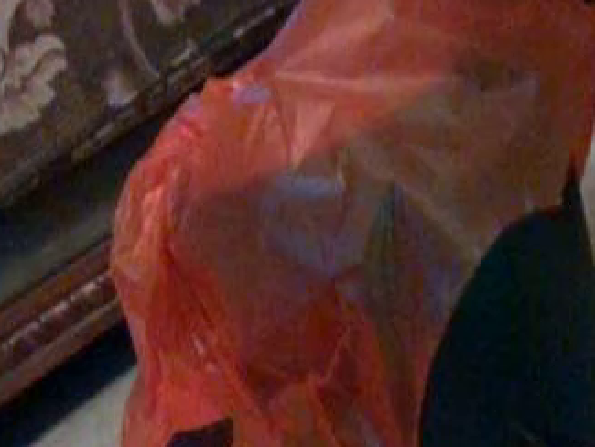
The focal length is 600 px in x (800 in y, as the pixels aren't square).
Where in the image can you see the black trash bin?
[528, 345]

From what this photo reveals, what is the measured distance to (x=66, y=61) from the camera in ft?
2.304

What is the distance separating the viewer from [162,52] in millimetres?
734

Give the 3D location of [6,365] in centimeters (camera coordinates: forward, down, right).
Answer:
(78.2, 13.6, -36.8)

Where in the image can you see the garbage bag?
[354,215]

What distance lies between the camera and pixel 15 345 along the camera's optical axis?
783mm

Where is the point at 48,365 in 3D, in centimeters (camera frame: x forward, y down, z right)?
(79.8, 13.9, -32.2)

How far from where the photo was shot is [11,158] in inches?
27.31

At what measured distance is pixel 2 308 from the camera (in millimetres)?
785

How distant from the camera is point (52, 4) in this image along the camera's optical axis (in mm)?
700

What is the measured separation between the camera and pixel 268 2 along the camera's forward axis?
76.9 cm

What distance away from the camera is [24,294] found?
79.3 centimetres
